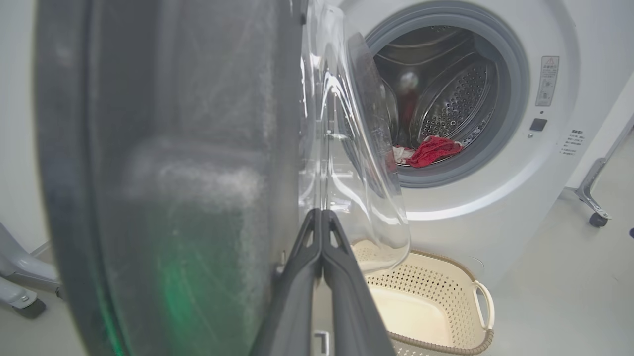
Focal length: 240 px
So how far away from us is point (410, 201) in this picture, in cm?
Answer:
That's 52.8 cm.
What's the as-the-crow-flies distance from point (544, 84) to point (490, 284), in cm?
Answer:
Roughly 46.8 cm in a straight line.
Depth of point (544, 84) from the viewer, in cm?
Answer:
Somewhere near 36.3 cm.
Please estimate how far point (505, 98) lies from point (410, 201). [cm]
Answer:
Approximately 25.6 cm.
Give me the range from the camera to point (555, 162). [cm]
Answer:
Looks like 40.3 cm.
